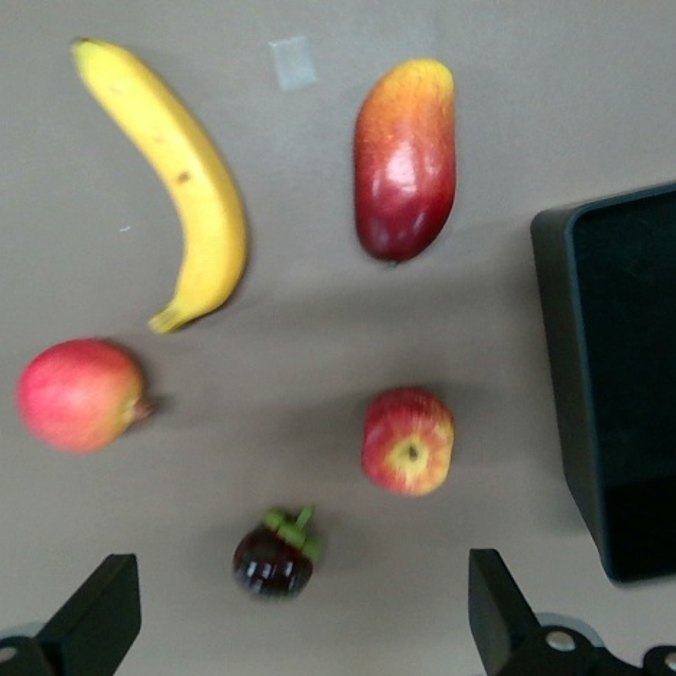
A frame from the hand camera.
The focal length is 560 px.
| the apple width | 6.0 centimeters. |
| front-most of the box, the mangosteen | The box. |
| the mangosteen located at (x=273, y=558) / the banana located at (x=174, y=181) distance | 27.2 centimeters. |
